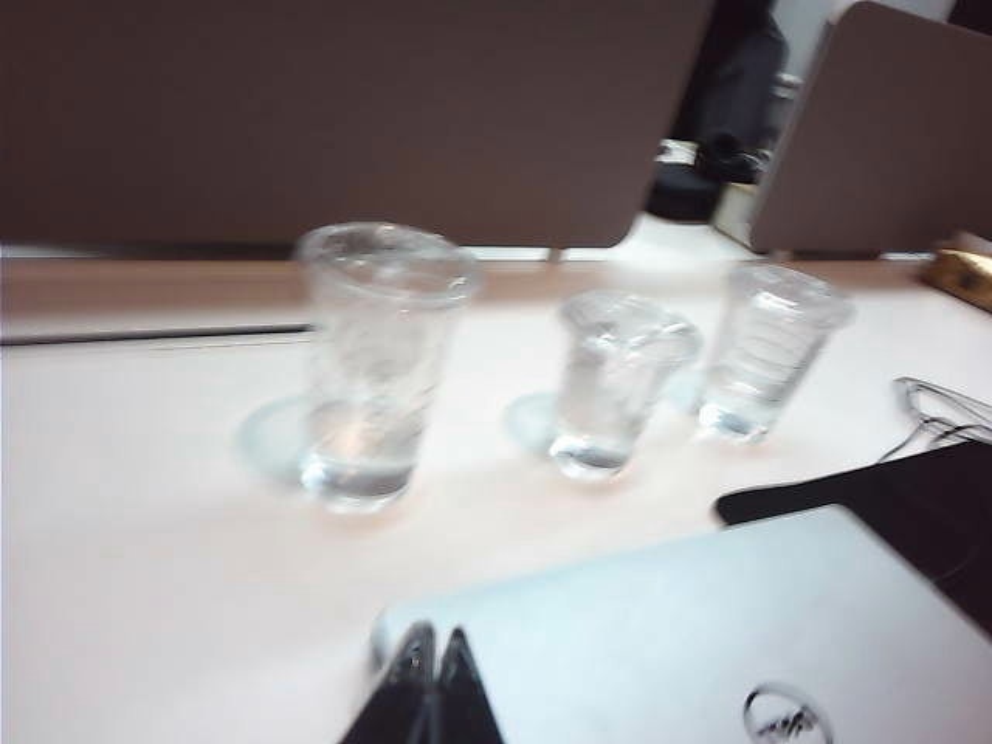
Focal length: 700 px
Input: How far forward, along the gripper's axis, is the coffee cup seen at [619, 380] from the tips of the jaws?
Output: 32.5 centimetres
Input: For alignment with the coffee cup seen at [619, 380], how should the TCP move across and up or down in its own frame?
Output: right: 7.6 centimetres, down: 14.1 centimetres
